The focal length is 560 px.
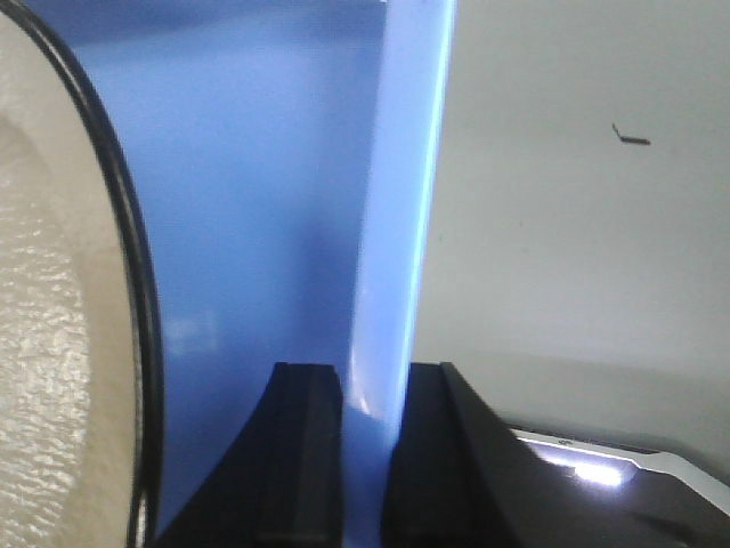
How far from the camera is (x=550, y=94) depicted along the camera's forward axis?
3.240ft

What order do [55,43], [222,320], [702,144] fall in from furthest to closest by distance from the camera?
[702,144] → [222,320] → [55,43]

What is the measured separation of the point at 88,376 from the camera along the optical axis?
0.13 meters

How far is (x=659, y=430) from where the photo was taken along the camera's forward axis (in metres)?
1.02

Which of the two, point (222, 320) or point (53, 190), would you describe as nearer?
point (53, 190)

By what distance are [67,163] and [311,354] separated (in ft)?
0.30

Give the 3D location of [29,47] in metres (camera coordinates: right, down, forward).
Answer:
(-0.069, -0.043, 0.117)

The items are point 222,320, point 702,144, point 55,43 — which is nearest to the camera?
point 55,43

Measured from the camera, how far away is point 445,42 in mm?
107

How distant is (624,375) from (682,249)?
24.7cm

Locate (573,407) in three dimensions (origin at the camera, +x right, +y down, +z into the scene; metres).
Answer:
(0.389, 0.282, 1.057)

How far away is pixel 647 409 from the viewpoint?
1028mm

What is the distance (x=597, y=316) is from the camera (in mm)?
1034

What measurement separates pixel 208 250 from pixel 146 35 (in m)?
0.08

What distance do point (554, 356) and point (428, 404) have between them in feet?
3.40

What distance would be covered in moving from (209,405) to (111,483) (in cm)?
4.5

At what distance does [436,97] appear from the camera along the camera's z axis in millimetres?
108

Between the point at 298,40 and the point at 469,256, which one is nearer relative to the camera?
the point at 298,40

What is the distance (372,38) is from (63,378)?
12.9 cm

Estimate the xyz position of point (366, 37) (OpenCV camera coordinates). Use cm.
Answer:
(0.1, -6.8, 17.7)

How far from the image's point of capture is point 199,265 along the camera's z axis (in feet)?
0.58

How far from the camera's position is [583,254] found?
1.02 metres

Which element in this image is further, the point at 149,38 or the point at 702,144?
the point at 702,144
